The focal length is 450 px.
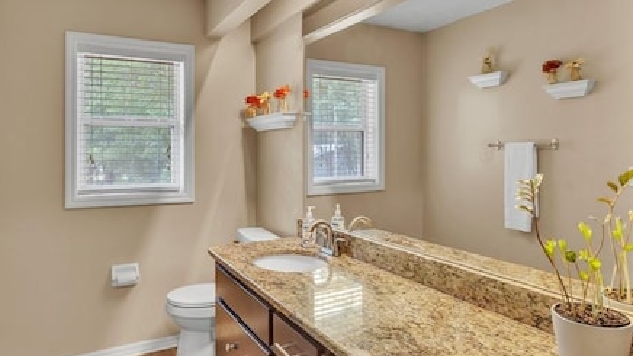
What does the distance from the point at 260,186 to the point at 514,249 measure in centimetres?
223

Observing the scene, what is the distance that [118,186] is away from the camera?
10.2 ft

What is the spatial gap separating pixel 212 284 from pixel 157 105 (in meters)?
1.35

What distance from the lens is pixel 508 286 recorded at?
1.45 metres

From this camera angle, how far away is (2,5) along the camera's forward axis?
2.68 meters

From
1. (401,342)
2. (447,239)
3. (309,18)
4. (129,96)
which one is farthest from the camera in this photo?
(129,96)

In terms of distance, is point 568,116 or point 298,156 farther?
point 298,156

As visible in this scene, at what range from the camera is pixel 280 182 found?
122 inches

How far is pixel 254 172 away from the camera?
3.52 metres

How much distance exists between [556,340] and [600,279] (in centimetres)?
19

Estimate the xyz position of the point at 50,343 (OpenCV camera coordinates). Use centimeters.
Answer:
(-174, 108, 291)

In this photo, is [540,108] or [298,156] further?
[298,156]

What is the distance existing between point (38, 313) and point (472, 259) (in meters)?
2.72

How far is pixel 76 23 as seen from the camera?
9.49 feet

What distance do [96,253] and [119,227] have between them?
0.22 meters

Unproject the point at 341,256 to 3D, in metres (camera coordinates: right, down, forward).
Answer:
(0.13, 0.40, 2.32)

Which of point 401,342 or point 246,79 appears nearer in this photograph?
point 401,342

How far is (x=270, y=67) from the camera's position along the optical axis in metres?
3.19

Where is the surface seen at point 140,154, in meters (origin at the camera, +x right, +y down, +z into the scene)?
(-1.26, -0.17, 3.17)

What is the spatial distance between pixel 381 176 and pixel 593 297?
1014 mm

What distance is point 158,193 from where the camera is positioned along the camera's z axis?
317 centimetres

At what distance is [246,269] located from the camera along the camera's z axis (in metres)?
2.05

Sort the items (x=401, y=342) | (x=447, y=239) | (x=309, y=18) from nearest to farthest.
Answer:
(x=401, y=342)
(x=447, y=239)
(x=309, y=18)
